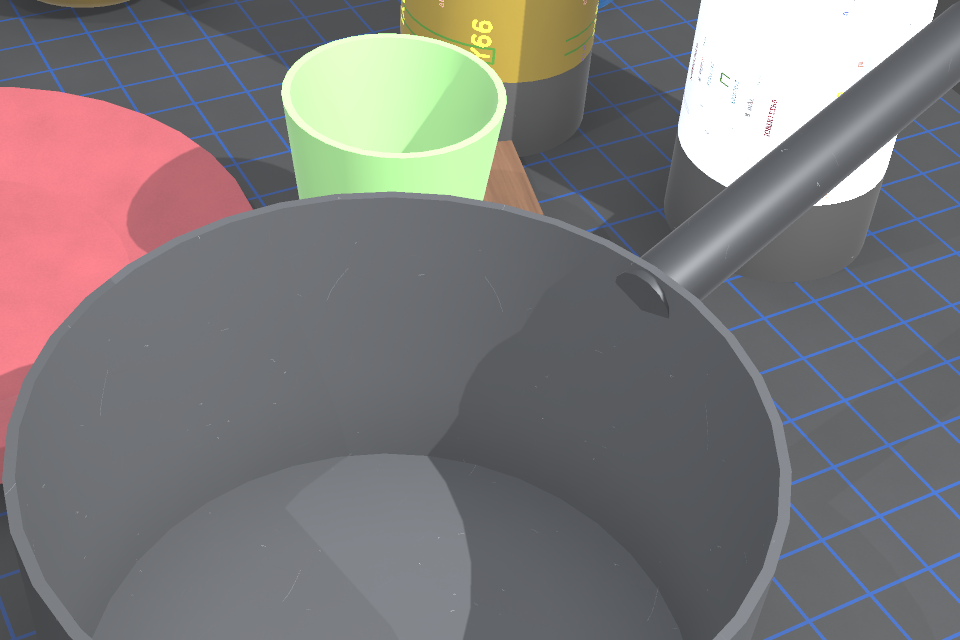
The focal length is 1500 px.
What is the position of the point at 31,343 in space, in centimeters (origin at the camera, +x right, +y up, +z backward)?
(-16.7, -0.9, -56.0)

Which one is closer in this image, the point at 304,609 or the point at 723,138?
the point at 304,609

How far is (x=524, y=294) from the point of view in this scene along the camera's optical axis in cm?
47.5

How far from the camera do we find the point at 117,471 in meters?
0.46

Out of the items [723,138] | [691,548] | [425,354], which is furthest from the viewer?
[723,138]

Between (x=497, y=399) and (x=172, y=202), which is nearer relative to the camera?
(x=497, y=399)

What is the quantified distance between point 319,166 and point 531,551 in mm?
150

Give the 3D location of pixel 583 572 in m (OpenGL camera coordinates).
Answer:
(0.034, -0.084, -0.497)

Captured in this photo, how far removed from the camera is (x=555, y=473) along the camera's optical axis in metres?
0.52

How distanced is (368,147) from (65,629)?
0.29m

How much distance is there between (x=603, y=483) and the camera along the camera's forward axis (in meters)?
0.50

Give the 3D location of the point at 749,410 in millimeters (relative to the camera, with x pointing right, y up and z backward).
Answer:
(74, -25, -413)

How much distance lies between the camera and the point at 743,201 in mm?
458

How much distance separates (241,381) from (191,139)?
217 millimetres

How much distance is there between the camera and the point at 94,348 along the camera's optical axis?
0.42m

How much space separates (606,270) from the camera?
45.3cm

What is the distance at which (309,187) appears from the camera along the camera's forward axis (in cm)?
53.3

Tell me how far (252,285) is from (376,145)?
0.453ft

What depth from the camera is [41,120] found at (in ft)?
2.14

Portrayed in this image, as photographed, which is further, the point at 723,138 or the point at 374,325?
the point at 723,138

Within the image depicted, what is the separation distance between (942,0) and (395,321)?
2.201ft

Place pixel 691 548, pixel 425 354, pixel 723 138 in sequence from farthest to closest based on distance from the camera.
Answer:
pixel 723 138 > pixel 425 354 > pixel 691 548

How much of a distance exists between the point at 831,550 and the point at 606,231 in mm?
184
